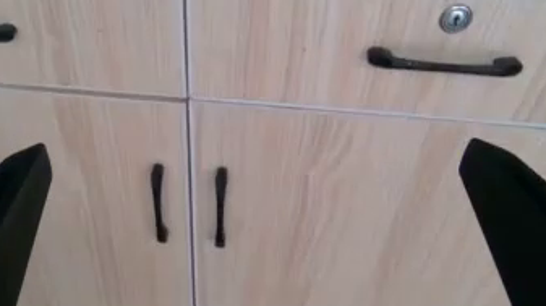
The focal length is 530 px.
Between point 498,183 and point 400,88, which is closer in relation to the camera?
point 498,183

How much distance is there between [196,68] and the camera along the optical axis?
0.442m

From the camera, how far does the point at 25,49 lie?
433 mm

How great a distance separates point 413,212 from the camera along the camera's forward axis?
1.869 ft

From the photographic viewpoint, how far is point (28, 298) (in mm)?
750

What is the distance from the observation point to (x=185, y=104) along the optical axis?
1.543 ft

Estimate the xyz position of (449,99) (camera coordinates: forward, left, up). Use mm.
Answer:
(463, -146, 44)

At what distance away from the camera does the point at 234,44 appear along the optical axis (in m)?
0.424

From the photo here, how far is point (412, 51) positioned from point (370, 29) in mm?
40

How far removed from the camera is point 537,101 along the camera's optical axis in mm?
464

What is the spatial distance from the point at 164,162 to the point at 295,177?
0.431ft

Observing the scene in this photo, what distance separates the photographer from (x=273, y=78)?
44.7 cm

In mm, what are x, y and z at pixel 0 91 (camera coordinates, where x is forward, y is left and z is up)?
(467, 249, 56)

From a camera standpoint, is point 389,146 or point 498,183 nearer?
point 498,183

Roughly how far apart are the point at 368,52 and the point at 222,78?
0.119m

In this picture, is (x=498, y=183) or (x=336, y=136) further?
(x=336, y=136)

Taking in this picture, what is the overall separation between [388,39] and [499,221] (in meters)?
0.327

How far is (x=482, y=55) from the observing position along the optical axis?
17.00 inches

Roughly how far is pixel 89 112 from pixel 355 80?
239 millimetres

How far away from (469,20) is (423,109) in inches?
3.41

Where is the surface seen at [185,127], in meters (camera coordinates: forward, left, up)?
(0.488, 0.081, 0.023)
